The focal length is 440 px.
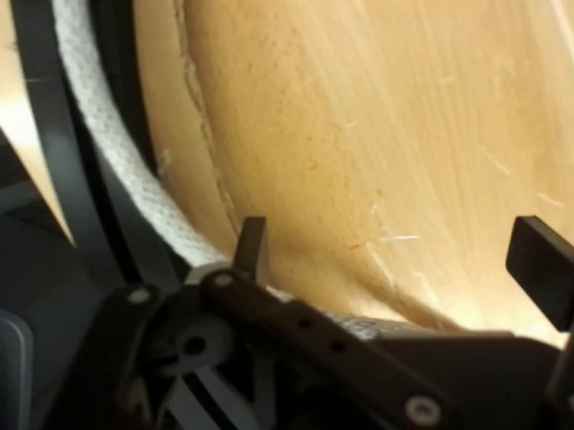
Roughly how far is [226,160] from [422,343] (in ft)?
0.824

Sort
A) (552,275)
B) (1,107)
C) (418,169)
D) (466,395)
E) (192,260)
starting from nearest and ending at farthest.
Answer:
(466,395) → (552,275) → (192,260) → (418,169) → (1,107)

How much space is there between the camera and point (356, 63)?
0.281m

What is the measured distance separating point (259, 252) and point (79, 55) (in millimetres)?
171

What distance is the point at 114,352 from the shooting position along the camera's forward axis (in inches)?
3.59

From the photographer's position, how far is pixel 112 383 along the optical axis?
8.3 cm

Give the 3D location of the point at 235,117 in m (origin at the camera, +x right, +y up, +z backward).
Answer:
(-0.036, 0.070, -0.313)

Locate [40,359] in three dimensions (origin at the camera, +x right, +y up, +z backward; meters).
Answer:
(-0.642, -0.380, -1.198)

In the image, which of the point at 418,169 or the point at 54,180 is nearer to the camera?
the point at 54,180

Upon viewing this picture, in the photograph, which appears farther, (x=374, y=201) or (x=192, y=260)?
(x=374, y=201)

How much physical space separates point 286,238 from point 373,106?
0.384 feet

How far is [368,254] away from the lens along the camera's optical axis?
0.321 m

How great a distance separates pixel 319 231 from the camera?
32.4cm

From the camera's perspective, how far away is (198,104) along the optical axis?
0.876ft

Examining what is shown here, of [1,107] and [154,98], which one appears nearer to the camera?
[154,98]

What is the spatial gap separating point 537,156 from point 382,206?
10.5 centimetres

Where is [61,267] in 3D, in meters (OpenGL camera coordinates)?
(-0.667, -0.155, -1.352)

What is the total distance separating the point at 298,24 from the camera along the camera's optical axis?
0.282m

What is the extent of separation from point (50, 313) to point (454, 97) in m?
1.224

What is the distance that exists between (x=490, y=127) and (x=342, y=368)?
9.51 inches

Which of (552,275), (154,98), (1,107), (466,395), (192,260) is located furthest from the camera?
(1,107)

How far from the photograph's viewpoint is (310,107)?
29.7 cm

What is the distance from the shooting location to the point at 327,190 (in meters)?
0.313
